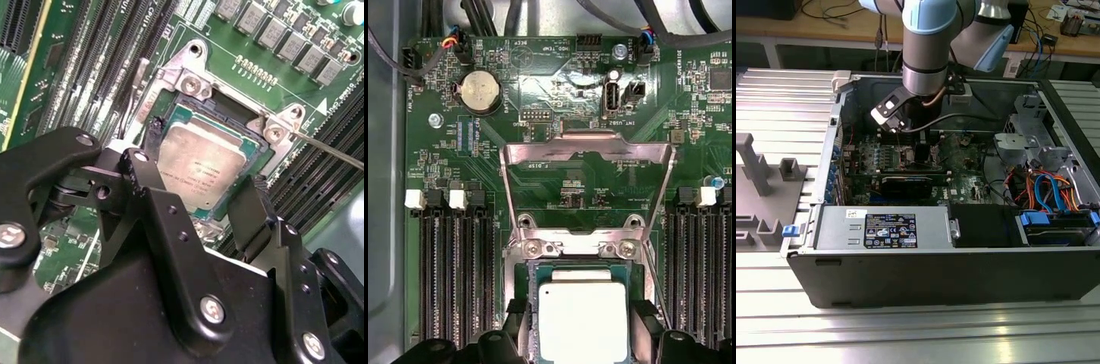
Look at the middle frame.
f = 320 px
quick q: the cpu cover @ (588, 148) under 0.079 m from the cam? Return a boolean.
False
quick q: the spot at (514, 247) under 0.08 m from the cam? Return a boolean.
False
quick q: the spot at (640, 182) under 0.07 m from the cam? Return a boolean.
False
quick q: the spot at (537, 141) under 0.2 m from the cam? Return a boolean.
True
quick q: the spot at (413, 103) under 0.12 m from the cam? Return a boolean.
False
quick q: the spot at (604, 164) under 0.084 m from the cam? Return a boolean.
False
